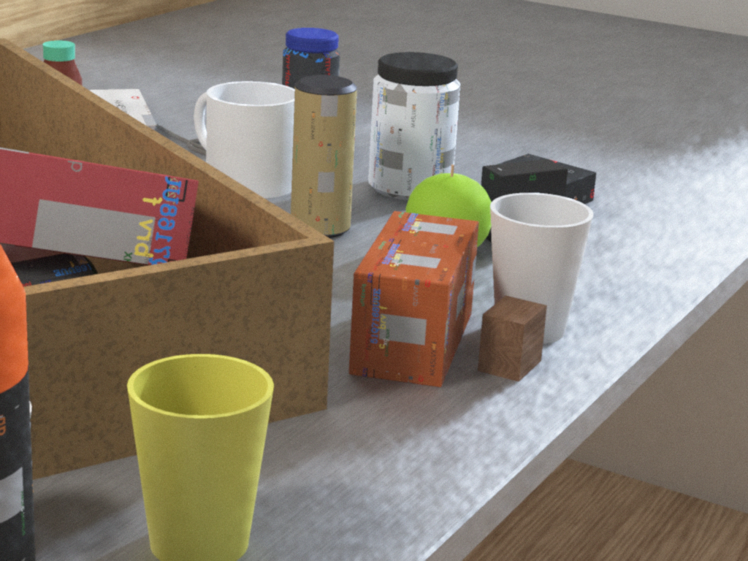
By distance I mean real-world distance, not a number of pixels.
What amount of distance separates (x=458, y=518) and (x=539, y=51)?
4.033ft

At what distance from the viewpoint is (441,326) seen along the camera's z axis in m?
1.030

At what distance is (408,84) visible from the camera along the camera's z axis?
1.375m

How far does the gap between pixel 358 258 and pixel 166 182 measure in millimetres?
327

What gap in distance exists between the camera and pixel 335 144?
50.25 inches

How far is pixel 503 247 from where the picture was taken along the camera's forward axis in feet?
3.615

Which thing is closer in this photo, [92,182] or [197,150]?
[92,182]

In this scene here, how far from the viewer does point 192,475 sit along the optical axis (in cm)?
79.0

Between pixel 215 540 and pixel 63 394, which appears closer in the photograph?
pixel 215 540

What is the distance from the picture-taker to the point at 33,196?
943 mm

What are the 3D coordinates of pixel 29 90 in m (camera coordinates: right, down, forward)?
(-0.310, -0.171, 1.357)

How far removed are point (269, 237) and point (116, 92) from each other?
0.683 meters

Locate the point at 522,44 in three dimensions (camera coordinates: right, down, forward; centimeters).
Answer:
(20.2, -32.2, 205.3)

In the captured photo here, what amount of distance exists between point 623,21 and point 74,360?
1506mm

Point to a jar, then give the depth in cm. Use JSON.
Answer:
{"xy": [412, 121], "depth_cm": 138.3}

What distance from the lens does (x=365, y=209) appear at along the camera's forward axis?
1.388m

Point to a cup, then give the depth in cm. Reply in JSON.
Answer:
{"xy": [199, 452], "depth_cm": 78.3}

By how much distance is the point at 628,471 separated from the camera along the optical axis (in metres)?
2.494

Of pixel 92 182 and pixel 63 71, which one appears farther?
pixel 63 71
